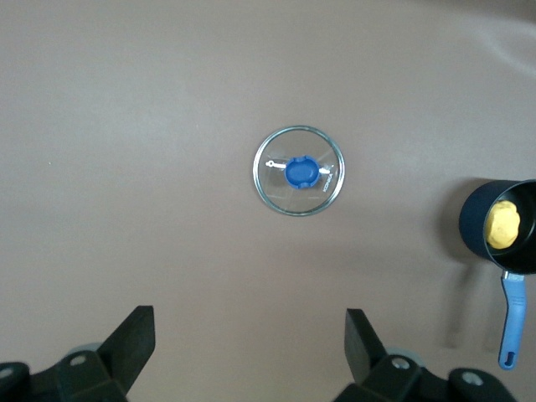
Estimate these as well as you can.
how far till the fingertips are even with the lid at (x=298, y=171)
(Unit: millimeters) 423 millimeters
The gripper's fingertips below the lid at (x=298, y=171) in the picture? yes
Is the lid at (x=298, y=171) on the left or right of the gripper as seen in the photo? right
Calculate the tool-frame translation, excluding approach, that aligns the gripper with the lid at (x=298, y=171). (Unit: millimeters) right by 59 millimeters, up by 85 millimeters
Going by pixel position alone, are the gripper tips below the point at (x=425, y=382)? no
